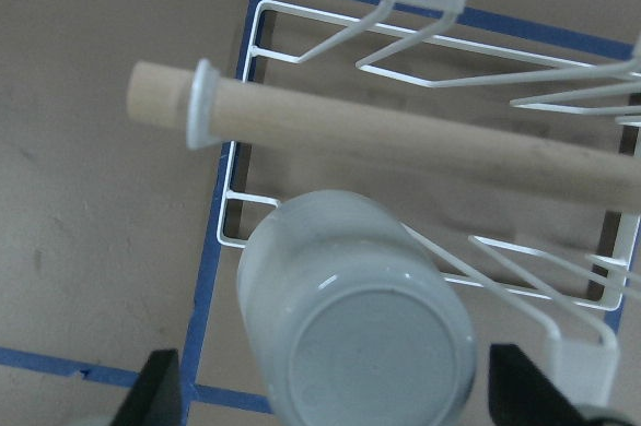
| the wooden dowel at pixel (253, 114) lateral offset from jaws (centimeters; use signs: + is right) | -2.0 |
